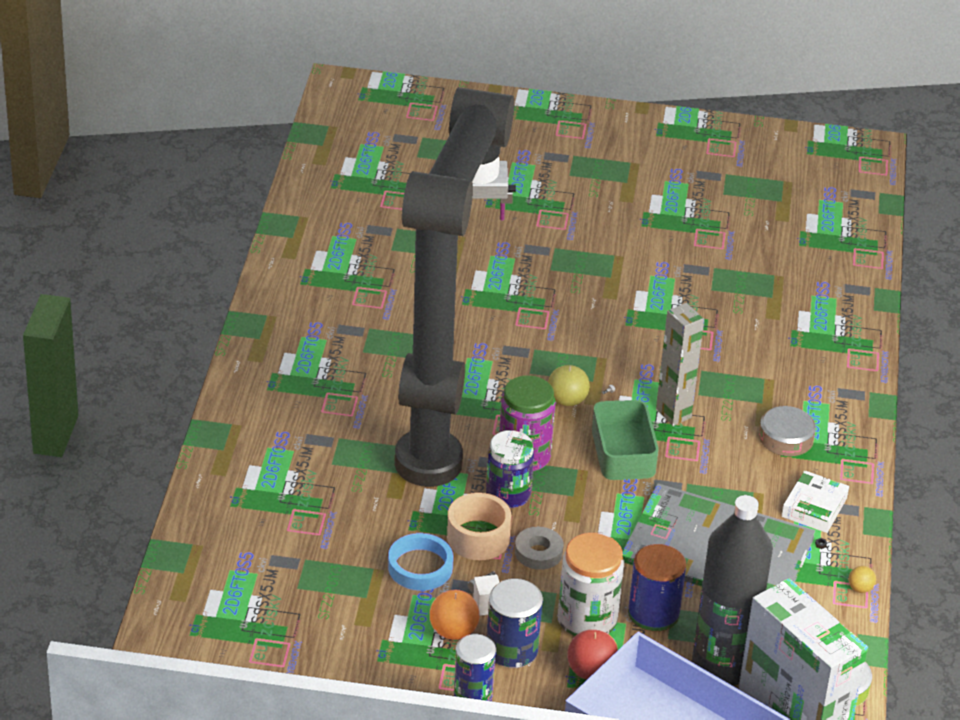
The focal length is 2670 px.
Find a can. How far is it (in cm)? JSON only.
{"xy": [514, 622], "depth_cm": 367.4}
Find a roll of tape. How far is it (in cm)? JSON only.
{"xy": [535, 556], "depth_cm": 388.3}
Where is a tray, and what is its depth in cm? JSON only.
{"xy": [624, 440], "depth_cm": 410.8}
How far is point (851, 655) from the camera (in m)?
3.521
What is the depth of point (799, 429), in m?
4.097
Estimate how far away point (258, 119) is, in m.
6.098
